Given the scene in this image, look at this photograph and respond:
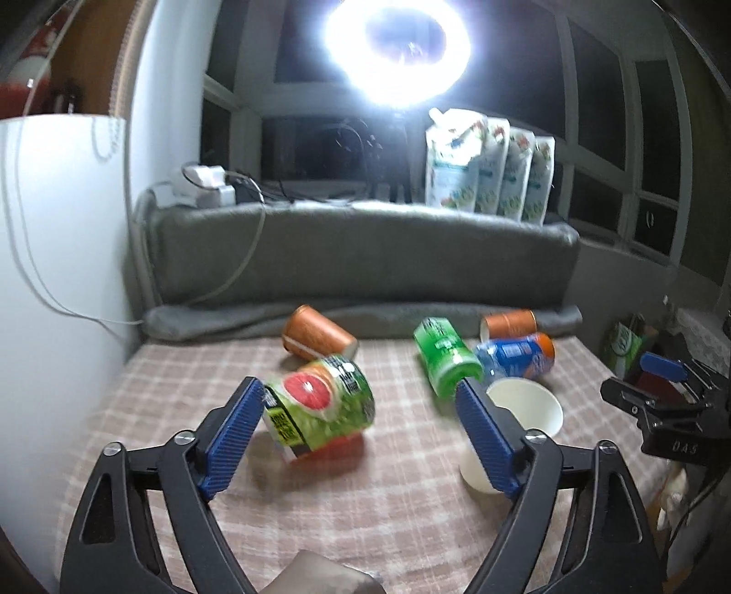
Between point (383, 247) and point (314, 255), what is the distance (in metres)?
0.11

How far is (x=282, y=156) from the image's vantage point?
1038 mm

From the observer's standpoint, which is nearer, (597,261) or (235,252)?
(235,252)

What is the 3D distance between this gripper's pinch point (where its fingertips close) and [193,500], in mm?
94

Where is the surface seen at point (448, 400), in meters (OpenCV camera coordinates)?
(0.109, 0.121, 0.324)

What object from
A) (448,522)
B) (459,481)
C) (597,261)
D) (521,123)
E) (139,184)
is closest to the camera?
(448,522)

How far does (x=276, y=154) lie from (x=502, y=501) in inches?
49.96

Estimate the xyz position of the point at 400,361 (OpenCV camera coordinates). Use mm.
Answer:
(58, 83, 396)

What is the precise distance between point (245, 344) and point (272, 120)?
997 millimetres

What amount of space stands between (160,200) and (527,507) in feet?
2.12

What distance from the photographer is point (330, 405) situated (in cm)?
22.5

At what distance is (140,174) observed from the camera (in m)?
0.36

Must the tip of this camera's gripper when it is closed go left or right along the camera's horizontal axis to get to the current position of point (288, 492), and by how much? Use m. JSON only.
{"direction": "left", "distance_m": 0.064}

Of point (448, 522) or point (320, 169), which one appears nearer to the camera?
point (448, 522)

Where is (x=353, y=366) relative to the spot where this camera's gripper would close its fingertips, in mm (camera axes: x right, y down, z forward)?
(-6, 22, 123)

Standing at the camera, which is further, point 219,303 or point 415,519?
point 219,303

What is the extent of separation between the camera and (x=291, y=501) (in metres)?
0.20

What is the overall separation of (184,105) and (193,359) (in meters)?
0.58

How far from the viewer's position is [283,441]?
0.20 m

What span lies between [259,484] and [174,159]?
2.103 ft

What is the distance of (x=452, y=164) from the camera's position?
19.09 inches

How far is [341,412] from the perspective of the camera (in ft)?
0.74

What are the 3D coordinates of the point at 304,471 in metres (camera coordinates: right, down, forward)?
(-0.052, 0.157, 0.227)

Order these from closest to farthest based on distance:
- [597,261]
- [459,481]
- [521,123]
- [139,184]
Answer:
[459,481] → [139,184] → [597,261] → [521,123]

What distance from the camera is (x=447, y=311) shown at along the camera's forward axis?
442 millimetres

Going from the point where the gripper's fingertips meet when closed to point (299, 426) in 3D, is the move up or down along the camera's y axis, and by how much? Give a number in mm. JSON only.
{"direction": "down", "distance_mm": 64}

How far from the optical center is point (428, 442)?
0.875ft
